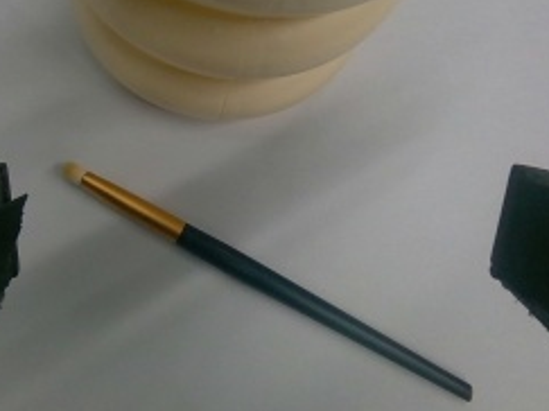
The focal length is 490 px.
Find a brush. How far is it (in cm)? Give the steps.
Pixel: (184, 233)
Edges: (63, 169), (471, 393)
Span in the image = sqrt((471 - 63)^2 + (393 - 169)^2) = 465 px
True span: about 15.5 cm
Distance = focal length * true span / span in the image = 490 * 15.5 / 465 = 16.3 cm
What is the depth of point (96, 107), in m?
0.171
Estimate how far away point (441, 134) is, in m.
0.188
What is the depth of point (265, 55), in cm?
12.2
